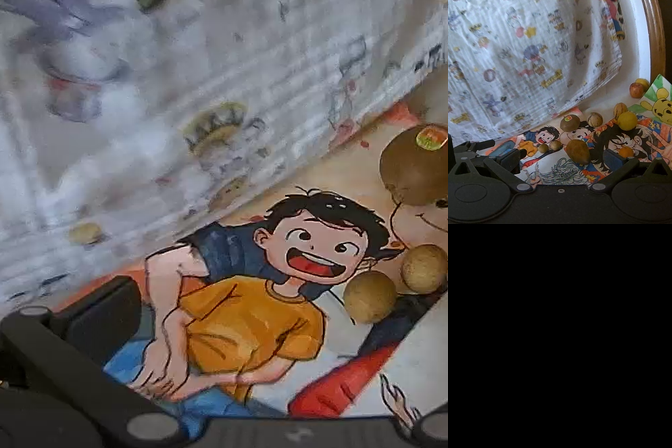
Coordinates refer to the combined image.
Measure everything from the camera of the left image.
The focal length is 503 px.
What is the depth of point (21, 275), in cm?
20.3
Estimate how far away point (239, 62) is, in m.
0.237
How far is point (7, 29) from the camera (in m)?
0.159
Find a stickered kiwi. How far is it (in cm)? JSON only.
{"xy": [423, 165], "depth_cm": 30.9}
